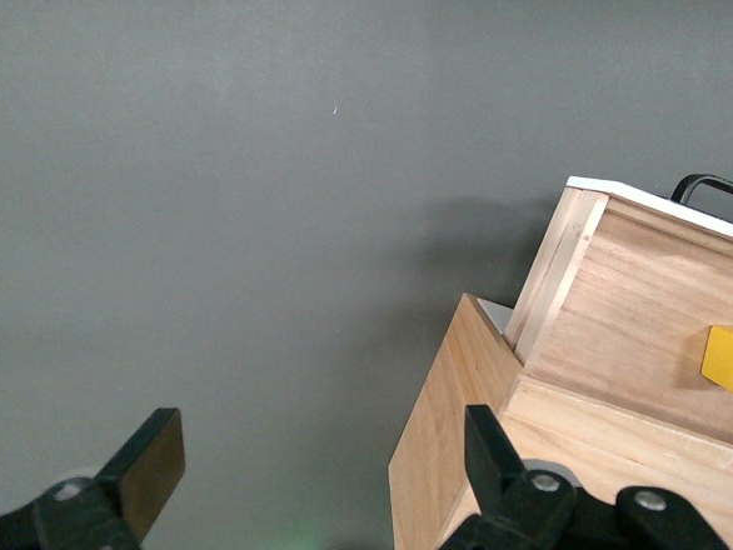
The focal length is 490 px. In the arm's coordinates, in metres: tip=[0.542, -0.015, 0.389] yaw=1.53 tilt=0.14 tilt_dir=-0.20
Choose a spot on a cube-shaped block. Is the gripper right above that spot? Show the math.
Cube-shaped block: at (729, 349)
Where the gripper would land: (355, 232)
Error right in the picture ≈ 0.332 m
Error up in the picture ≈ -0.083 m
Picture right, in the arm's axes = (cos(yaw), sin(yaw)) = (cos(1.53), sin(1.53)) = (0.041, 0.999)
Picture up, in the arm's axes = (-sin(yaw), cos(yaw)) = (-0.999, 0.041)
Move = error right × picture right + error up × picture up = 0.332 × (0.041, 0.999) + (-0.083) × (-0.999, 0.041) = (0.097, 0.328) m
Goal = tip + move = (0.542, -0.015) + (0.097, 0.328) = (0.639, 0.313) m
Distance to move = √(0.097² + 0.328²) = 0.342 m
Lined up (within 0.02 m)? 0.342 ≥ 0.02, so no
